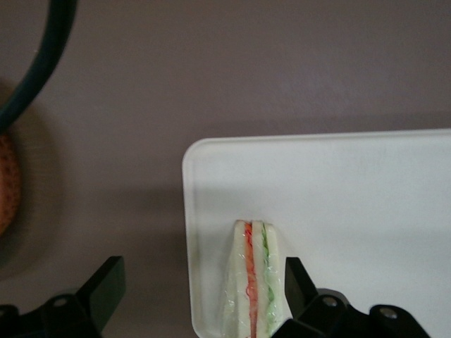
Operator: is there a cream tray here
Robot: yes
